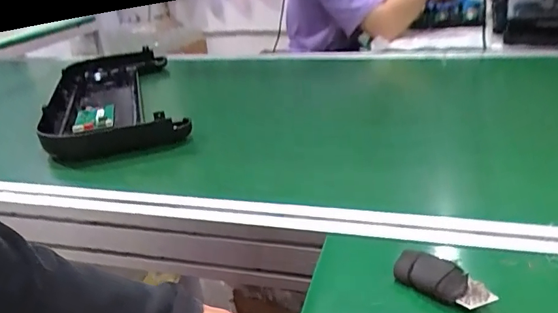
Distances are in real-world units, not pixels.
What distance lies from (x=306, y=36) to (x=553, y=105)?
2.079 ft

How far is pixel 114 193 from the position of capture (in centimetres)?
53.9

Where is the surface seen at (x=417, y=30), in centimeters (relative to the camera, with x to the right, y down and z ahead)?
(31.8, -29.0, 104.1)

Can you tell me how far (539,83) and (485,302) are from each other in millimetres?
686

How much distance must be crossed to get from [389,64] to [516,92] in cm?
25.9

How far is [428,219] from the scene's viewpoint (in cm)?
43.4

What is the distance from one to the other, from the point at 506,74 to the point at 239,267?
0.642 metres

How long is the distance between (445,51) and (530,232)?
706 millimetres

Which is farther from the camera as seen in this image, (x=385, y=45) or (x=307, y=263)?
(x=385, y=45)

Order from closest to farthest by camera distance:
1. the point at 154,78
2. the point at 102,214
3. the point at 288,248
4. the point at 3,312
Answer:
the point at 3,312
the point at 288,248
the point at 102,214
the point at 154,78

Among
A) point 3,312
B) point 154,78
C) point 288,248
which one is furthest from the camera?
point 154,78

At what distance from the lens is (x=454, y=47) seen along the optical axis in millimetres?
1007

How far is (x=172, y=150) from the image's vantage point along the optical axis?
0.633 meters

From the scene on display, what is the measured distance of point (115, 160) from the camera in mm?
625

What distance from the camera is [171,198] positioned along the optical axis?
51.5cm

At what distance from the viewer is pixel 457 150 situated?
1117 mm

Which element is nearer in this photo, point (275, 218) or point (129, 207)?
point (275, 218)

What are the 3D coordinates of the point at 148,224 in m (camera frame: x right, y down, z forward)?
(-0.143, 0.075, 0.499)

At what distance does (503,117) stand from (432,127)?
145mm

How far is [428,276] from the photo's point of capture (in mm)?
343

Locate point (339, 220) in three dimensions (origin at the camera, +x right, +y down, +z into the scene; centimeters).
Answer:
(6.0, 6.4, 44.9)

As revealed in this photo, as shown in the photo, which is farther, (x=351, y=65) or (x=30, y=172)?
(x=351, y=65)

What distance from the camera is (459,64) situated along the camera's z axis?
80.8cm
